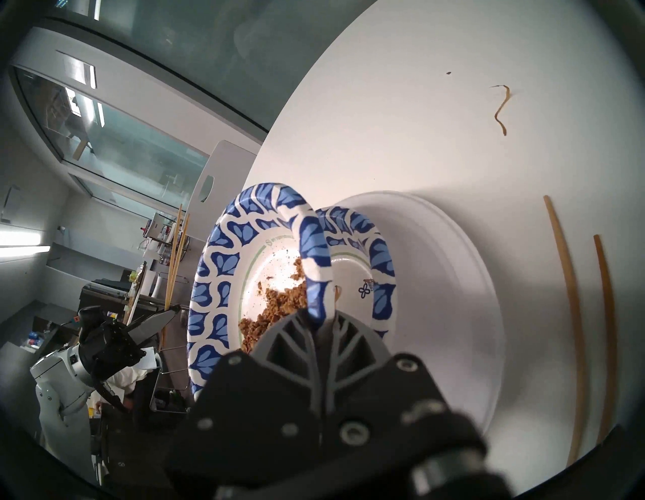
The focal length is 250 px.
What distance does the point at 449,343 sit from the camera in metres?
0.14

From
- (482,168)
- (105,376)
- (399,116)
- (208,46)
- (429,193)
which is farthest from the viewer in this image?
(208,46)

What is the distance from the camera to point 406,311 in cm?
17.1

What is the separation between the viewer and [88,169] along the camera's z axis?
301.5 centimetres

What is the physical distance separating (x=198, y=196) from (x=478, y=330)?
3.603ft

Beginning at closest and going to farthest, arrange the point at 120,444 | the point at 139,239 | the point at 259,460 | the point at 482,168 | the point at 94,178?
the point at 259,460
the point at 482,168
the point at 120,444
the point at 94,178
the point at 139,239

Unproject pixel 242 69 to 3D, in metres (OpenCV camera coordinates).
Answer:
(-0.304, -0.686, 0.888)

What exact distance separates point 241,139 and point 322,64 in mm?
813

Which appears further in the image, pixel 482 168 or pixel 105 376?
pixel 105 376

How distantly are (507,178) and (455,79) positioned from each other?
0.14 m

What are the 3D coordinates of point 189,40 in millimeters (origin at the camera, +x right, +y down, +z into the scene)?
(-482, -758, 765)

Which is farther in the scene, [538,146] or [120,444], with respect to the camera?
[120,444]

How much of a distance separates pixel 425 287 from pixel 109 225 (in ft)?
21.72

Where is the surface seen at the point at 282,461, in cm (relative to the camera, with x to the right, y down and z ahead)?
(-0.7, 4.4, 4.4)

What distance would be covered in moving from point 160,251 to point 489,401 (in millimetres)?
5502

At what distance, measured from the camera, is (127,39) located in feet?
2.46

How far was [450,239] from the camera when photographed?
14.5 centimetres

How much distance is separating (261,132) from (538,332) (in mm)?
1328

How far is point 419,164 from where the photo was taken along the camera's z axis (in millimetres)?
227

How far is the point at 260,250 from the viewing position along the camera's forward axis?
0.663 feet

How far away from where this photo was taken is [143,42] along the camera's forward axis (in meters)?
0.77

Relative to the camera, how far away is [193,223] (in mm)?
971

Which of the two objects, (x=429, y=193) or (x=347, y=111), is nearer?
(x=429, y=193)
